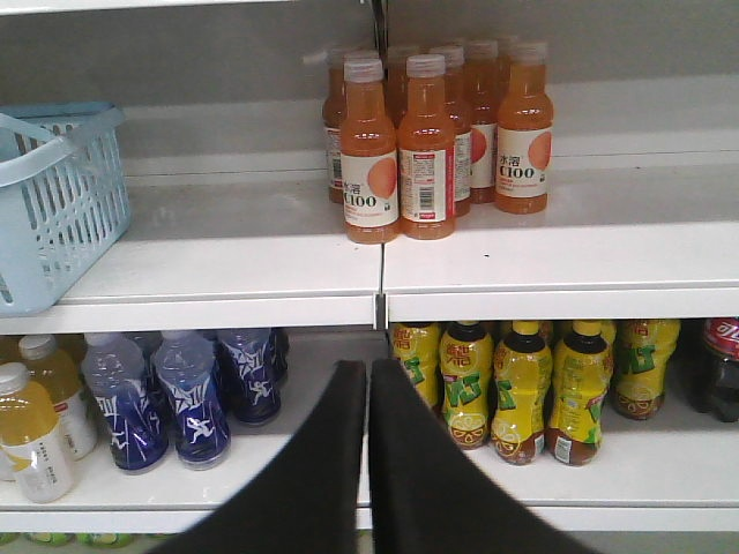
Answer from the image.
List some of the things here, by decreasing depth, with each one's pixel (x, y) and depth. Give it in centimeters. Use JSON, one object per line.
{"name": "dark blue bottle", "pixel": [255, 398], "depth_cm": 80.8}
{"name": "yellow bottle", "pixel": [644, 347], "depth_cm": 73.2}
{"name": "yellow bottle", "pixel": [416, 345], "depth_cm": 72.9}
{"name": "yellow bottle", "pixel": [47, 365], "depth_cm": 71.4}
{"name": "dark blue bottle", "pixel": [113, 368], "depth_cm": 69.4}
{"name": "dark blue bottle", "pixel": [185, 361], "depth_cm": 69.3}
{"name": "yellow bottle", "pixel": [465, 349], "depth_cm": 69.0}
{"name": "orange bottle", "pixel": [505, 43], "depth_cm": 68.0}
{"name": "orange bottle", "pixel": [480, 62], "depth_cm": 68.0}
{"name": "yellow bottle", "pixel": [31, 438], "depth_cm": 67.5}
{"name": "yellow bottle", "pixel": [523, 361], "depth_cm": 66.3}
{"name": "yellow bottle", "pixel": [582, 372], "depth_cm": 66.1}
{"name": "orange bottle", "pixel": [525, 114], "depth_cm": 65.9}
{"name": "orange bottle", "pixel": [460, 111], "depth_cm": 64.3}
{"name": "orange bottle", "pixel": [396, 89], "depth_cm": 62.8}
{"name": "orange bottle", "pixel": [368, 157], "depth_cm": 60.5}
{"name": "orange bottle", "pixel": [426, 134], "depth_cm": 60.5}
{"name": "light blue plastic basket", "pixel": [64, 199], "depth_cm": 57.3}

